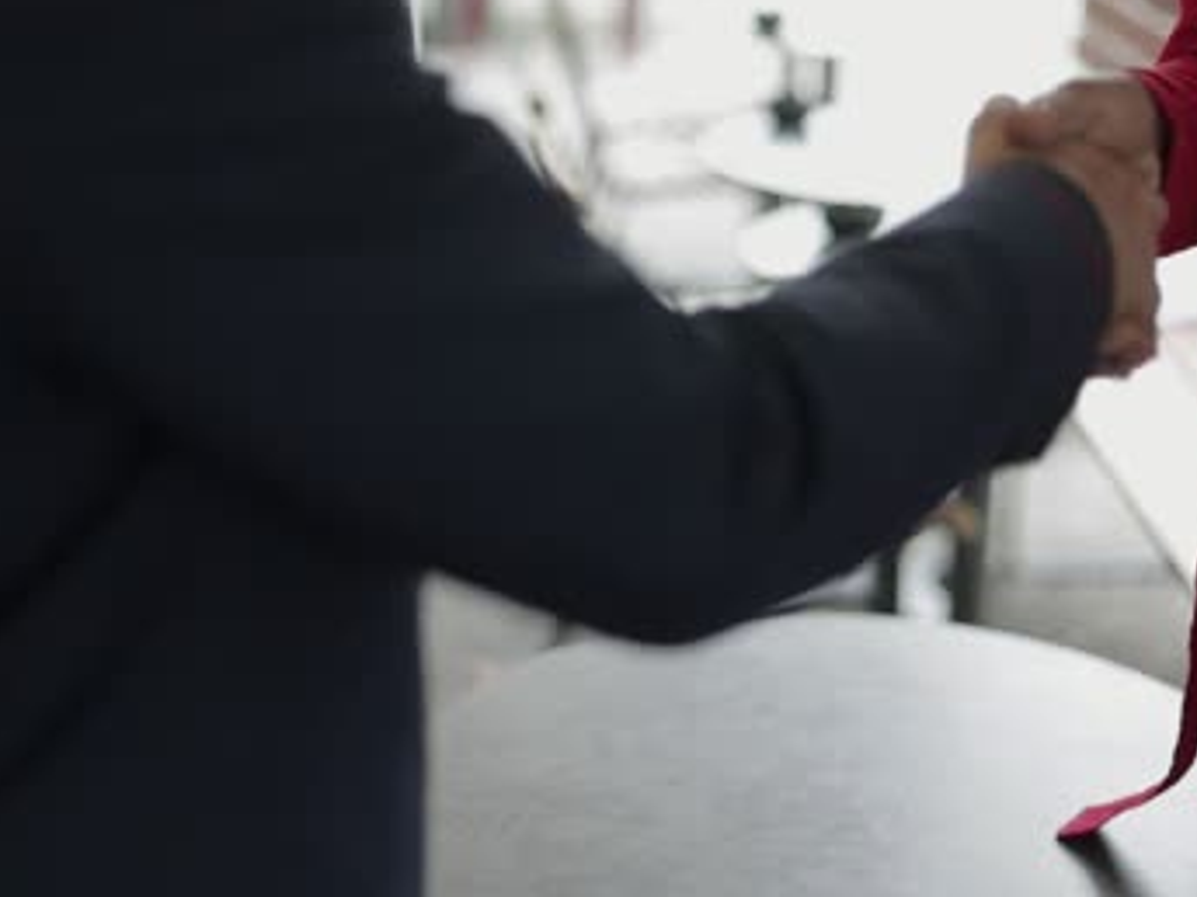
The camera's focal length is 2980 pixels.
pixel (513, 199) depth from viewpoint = 1.20 m.
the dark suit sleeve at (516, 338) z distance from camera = 1.19 m.
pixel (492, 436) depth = 1.19 m.
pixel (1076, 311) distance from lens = 1.33 m.
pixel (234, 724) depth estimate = 1.28 m.
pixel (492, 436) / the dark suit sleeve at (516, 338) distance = 0.04 m.
